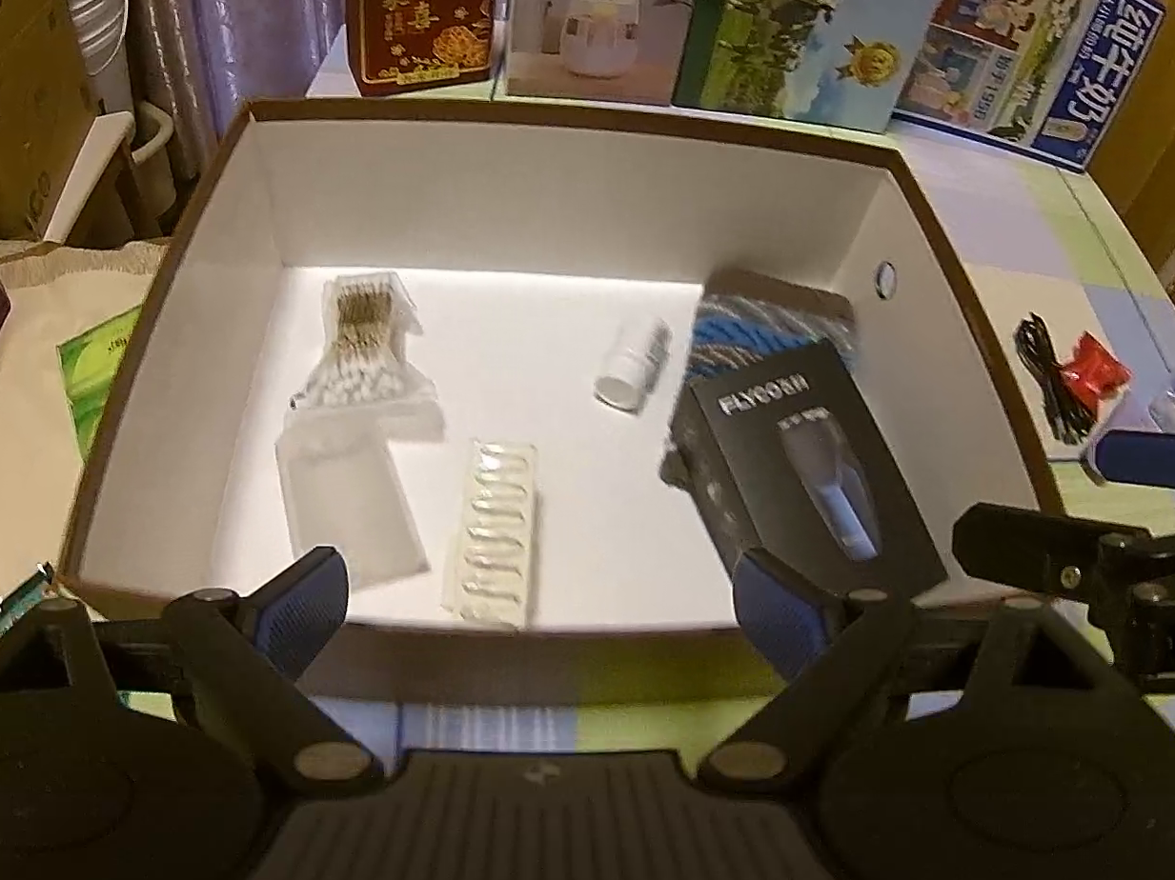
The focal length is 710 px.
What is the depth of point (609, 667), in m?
0.209
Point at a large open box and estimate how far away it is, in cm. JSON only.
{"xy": [932, 230], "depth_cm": 30.8}
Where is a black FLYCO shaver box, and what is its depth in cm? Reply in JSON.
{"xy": [808, 458], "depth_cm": 28.8}
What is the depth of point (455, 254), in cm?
39.4
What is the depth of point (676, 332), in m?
0.396
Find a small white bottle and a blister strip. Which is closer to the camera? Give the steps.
Small white bottle: pixel (634, 365), depth: about 36.9 cm
Blister strip: pixel (494, 534), depth: about 27.0 cm
Depths: 27.0 < 36.9
Closer to the camera: blister strip
